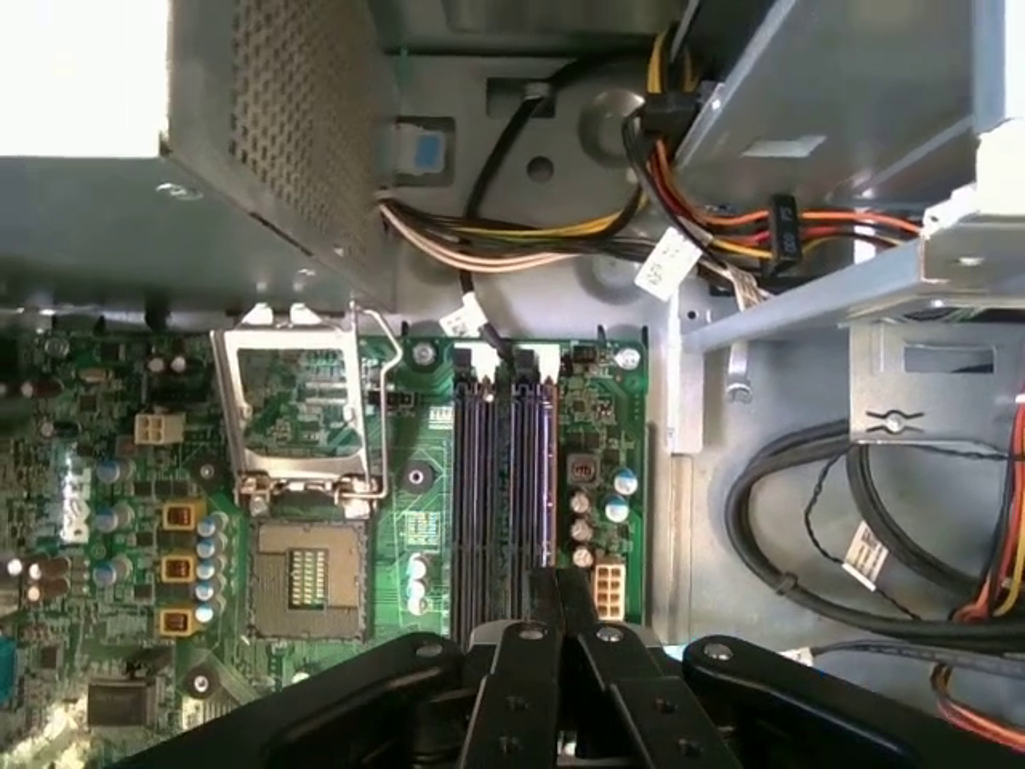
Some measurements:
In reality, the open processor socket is 4 cm wide.
